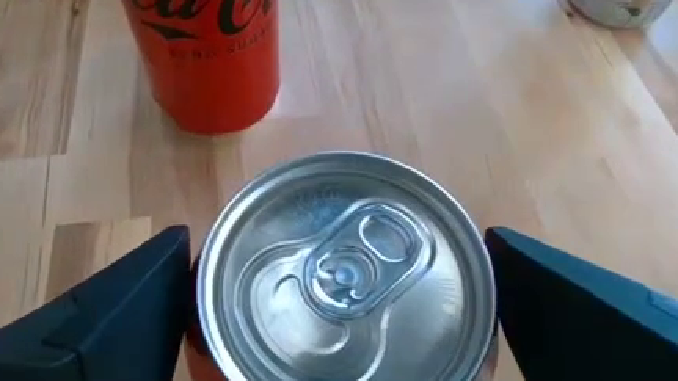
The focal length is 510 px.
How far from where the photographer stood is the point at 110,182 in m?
0.241

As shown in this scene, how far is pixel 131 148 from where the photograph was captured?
25.1 cm

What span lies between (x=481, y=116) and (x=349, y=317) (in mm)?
202

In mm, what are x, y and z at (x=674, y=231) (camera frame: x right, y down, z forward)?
(154, 18, 247)

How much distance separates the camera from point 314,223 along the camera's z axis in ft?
0.341

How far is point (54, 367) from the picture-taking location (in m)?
0.053

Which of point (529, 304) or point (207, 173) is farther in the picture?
point (207, 173)

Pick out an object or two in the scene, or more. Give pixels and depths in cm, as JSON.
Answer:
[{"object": "red cola can", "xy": [338, 301], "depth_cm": 9.7}]

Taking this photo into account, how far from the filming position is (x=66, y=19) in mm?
293

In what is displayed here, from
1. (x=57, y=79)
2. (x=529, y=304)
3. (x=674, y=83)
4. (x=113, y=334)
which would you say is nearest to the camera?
(x=113, y=334)

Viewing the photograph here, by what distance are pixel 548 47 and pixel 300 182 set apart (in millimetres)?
248

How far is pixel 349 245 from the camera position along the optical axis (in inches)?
4.03

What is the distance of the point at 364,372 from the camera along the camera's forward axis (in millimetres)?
93

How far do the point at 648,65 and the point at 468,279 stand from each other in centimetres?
26.6

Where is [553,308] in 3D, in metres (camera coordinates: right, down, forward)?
(0.034, 0.018, 0.084)

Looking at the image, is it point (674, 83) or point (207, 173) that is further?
point (674, 83)

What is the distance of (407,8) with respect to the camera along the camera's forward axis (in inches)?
12.30

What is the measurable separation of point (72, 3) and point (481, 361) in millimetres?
318
